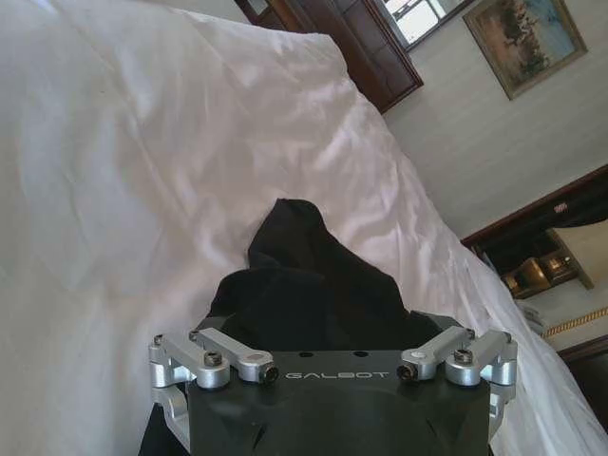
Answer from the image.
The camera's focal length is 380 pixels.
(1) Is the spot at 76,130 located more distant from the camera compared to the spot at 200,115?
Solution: No.
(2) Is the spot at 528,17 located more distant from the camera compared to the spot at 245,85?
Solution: Yes.
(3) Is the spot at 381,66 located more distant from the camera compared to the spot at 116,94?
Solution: Yes.
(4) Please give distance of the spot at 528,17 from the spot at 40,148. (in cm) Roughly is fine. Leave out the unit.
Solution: 363
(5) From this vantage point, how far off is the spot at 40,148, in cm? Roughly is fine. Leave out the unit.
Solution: 18
